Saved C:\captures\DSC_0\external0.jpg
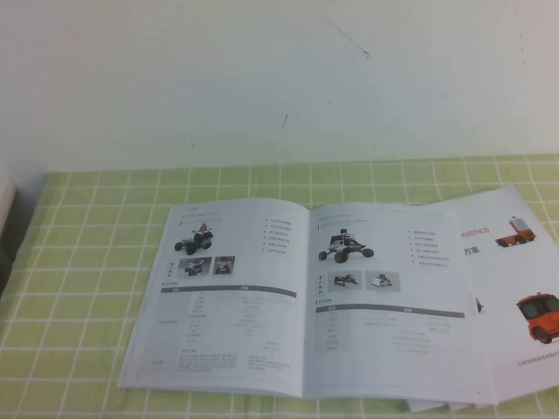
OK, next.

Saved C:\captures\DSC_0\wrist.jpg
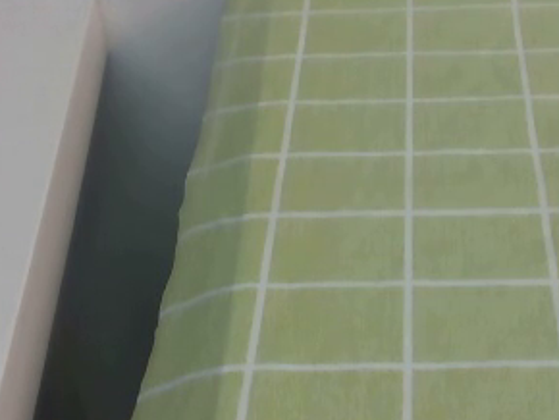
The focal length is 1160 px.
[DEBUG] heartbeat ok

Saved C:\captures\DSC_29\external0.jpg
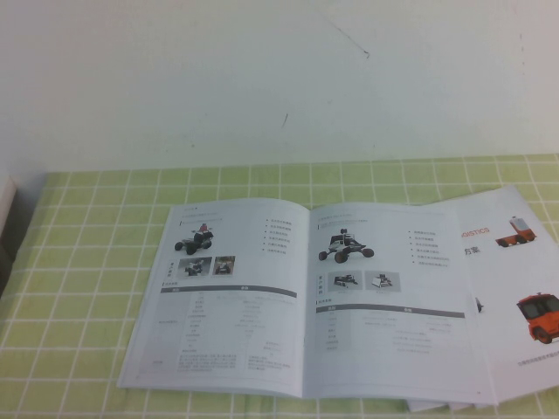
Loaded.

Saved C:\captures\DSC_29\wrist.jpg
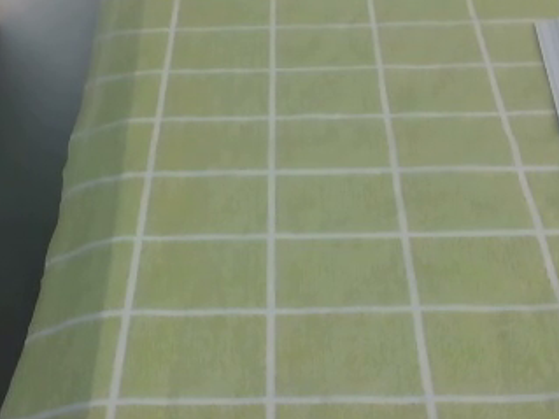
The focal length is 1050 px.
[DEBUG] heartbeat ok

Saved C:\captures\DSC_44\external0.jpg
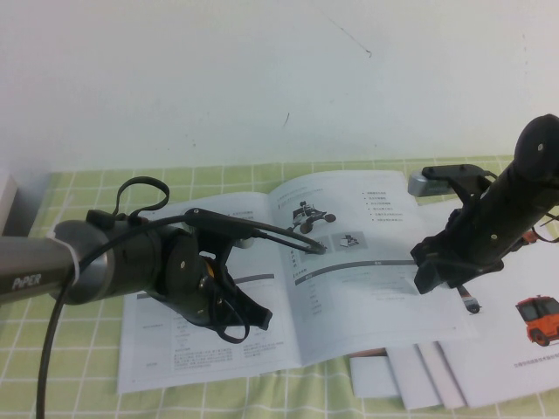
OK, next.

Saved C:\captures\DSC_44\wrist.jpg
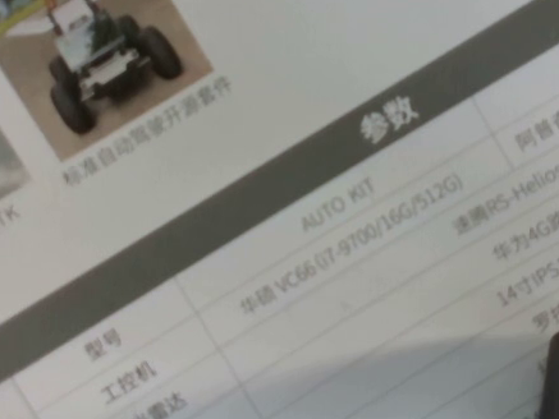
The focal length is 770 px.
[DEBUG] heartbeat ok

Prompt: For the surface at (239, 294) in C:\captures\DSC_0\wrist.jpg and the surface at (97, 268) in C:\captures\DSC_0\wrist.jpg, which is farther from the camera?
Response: the surface at (97, 268) in C:\captures\DSC_0\wrist.jpg

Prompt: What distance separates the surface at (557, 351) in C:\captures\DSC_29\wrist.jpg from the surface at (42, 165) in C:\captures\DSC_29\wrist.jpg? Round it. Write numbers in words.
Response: forty centimetres

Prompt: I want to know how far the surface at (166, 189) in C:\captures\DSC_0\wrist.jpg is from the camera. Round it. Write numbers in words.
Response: sixty-seven centimetres

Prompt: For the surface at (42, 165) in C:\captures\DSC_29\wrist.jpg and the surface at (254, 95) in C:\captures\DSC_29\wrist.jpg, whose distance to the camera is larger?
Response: the surface at (42, 165) in C:\captures\DSC_29\wrist.jpg

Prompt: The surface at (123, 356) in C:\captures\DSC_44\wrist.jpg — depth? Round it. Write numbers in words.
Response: eleven centimetres

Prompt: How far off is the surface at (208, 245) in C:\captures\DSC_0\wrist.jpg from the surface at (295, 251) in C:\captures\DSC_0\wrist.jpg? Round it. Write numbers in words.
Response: three centimetres

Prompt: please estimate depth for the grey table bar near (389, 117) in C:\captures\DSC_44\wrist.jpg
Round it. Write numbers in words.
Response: eleven centimetres

